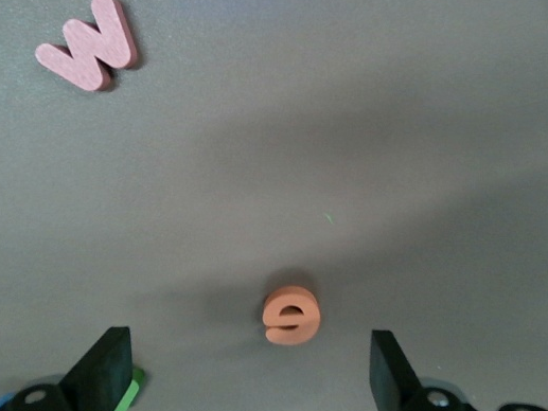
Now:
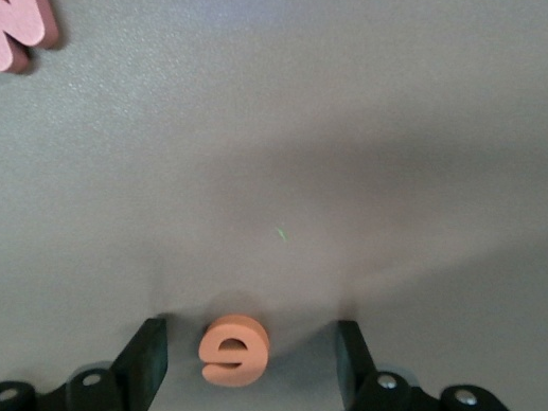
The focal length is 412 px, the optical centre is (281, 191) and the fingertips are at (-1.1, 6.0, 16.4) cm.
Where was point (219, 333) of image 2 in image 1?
[279, 302]
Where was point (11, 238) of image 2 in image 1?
[95, 231]
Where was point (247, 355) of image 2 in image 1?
[303, 318]
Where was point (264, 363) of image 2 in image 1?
[317, 323]
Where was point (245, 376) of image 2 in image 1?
[302, 335]
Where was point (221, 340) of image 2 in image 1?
[281, 307]
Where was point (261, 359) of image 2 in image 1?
[314, 320]
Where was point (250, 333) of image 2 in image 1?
[305, 300]
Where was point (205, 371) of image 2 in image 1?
[268, 333]
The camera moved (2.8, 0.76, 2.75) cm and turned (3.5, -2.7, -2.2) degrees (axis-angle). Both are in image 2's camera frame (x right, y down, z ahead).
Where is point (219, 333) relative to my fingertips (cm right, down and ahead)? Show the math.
In image 1: (279, 302)
Lens distortion: small
Corrected for the turn = (279, 302) rotated by (-3.5, 2.7, 2.2) degrees = (294, 330)
Shift in x = 294 − 219 = 75 px
Pixels from centre = 294 − 281 = 13 px
Depth = (focal length × move right − pixels from centre × move ahead) / shift = (412 × 2.8 − 13 × 2.75) / 75 = (1153.6 − 35.75) / 75 = 1117.85 / 75 = 14.9 cm
Right of the camera = (x − centre x) × depth / focal length = (219 − 281) × 14.9 / 412 = -2.2 cm
Down from the camera = (y − centre y) × depth / focal length = (333 − 191) × 14.9 / 412 = 5.1 cm
From the fingertips = (right, down, depth) − fingertips = (-2.2, 5.1, 14.9) − (-1.1, 6.0, 16.4) = (-1.1, -0.9, -1.5) cm
Between the fingers? maybe
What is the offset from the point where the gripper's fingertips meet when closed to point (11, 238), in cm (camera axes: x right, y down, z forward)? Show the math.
In image 1: (95, 231)
Lens distortion: small
Corrected for the turn = (95, 231) rotated by (-3.5, 2.7, 2.2) degrees = (115, 249)
Shift in x = 115 − 11 = 104 px
Pixels from centre = 115 − 281 = -166 px
Depth = (focal length × move right − pixels from centre × move ahead) / shift = (412 × 2.8 − (-166) × 2.75) / 104 = (1153.6 − (-456.5)) / 104 = 1610.1 / 104 = 15.5 cm
Right of the camera = (x − centre x) × depth / focal length = (11 − 281) × 15.5 / 412 = -10.2 cm
Down from the camera = (y − centre y) × depth / focal length = (238 − 191) × 15.5 / 412 = 1.8 cm
From the fingertips = (right, down, depth) − fingertips = (-10.2, 1.8, 15.5) − (-1.1, 6.0, 16.4) = (-9.1, -4.2, -0.9) cm
Between the fingers? no
